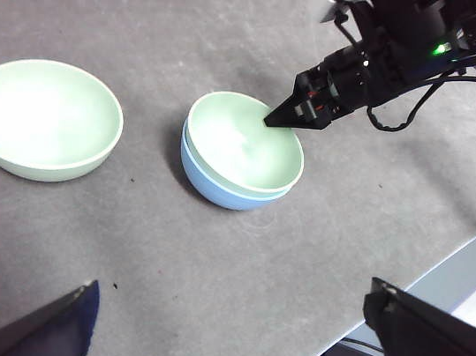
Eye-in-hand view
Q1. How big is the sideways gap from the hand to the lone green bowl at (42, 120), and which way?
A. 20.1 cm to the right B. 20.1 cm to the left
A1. B.

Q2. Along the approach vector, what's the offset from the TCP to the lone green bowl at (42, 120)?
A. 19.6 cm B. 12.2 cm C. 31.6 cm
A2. C.

